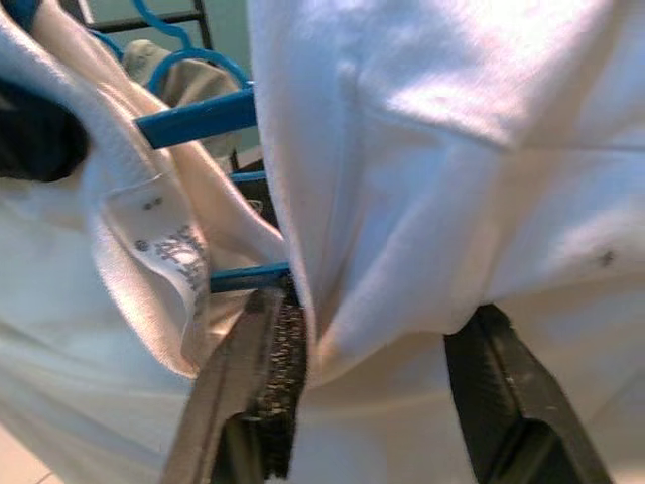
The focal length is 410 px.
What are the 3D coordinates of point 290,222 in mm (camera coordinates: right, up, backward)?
(-6, 3, -80)

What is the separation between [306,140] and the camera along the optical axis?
0.074 m

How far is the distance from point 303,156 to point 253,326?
3.3 centimetres

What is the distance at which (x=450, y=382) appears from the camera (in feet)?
0.283

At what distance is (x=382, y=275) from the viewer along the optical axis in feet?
0.251

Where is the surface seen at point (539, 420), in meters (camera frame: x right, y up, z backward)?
(0.036, -0.030, -0.066)

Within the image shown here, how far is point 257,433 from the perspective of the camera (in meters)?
0.065

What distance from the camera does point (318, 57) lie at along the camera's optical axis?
0.220ft

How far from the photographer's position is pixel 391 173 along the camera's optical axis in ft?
0.237

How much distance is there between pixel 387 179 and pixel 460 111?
17mm

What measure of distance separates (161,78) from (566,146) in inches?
19.99

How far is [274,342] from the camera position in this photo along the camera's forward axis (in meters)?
0.075

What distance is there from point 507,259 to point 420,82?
3.8 cm

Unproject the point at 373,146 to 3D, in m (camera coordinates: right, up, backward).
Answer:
(0.009, 0.016, -0.072)

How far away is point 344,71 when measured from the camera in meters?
0.066

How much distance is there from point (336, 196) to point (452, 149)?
0.076 feet

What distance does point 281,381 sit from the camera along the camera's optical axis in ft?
0.231

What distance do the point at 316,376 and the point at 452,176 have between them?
0.050m
